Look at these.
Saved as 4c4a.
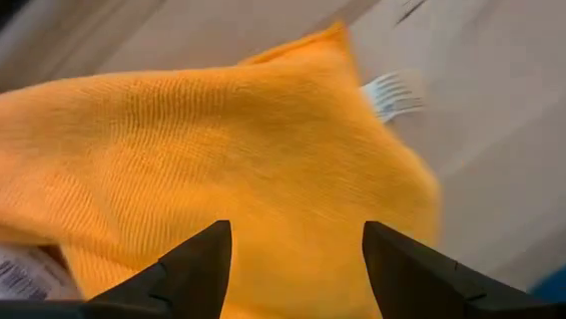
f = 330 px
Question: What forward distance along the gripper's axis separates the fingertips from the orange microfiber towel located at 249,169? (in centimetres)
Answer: 4.8

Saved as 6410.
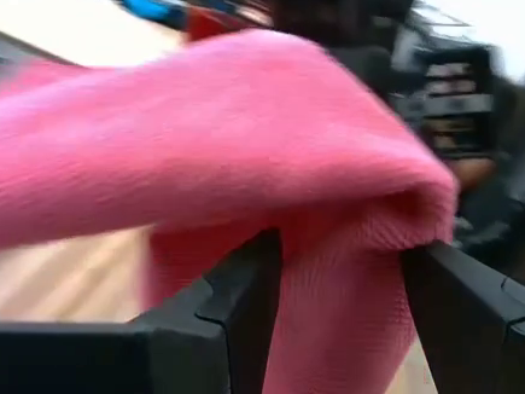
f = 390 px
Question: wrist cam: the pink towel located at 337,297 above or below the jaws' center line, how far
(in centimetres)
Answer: 1.2 down

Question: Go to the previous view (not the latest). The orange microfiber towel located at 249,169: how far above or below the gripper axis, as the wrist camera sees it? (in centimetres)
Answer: 0.8 up

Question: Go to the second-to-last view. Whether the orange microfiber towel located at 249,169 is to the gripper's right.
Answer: no

